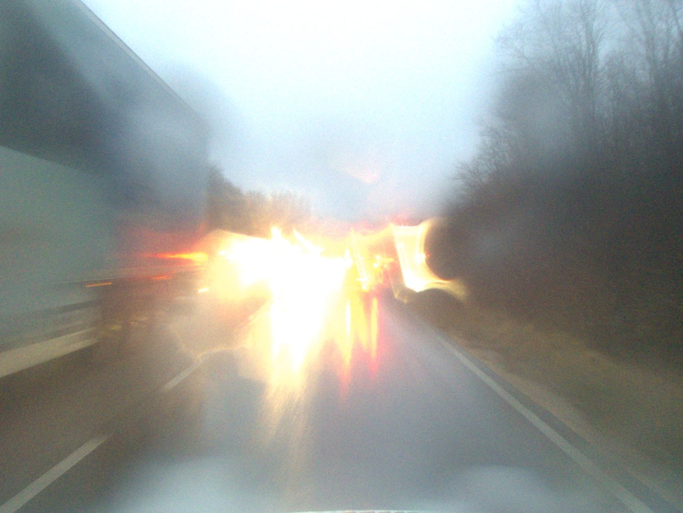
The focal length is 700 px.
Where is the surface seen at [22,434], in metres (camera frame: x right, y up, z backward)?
(-2.71, -1.43, -5.99)

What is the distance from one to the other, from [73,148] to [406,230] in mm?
66767

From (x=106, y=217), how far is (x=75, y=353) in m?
1.58

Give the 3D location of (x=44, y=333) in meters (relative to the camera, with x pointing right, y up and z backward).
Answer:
(-2.79, -0.69, -6.63)

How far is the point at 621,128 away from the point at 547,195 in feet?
35.0

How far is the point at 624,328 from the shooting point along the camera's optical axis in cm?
1797

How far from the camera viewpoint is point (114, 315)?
349 inches

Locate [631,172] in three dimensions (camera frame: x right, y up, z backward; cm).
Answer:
(903, 249, -2148)

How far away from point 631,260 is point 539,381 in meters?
9.74

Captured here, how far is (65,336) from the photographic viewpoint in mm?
7265

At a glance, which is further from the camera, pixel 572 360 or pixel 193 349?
pixel 193 349

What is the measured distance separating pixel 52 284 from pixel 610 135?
19.3 meters

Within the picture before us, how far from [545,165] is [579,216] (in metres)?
8.78

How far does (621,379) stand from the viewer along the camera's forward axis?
8519 mm

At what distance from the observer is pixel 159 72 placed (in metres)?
10.2

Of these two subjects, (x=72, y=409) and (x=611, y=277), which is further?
(x=611, y=277)

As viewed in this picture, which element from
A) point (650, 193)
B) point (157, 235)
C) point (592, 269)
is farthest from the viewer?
point (592, 269)

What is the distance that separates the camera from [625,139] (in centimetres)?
2184

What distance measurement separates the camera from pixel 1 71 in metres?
5.68

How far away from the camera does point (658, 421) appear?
640 centimetres

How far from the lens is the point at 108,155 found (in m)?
8.41

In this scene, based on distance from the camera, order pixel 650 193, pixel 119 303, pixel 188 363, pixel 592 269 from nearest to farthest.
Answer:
pixel 119 303 → pixel 188 363 → pixel 650 193 → pixel 592 269

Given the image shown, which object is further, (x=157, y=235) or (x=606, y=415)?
(x=157, y=235)
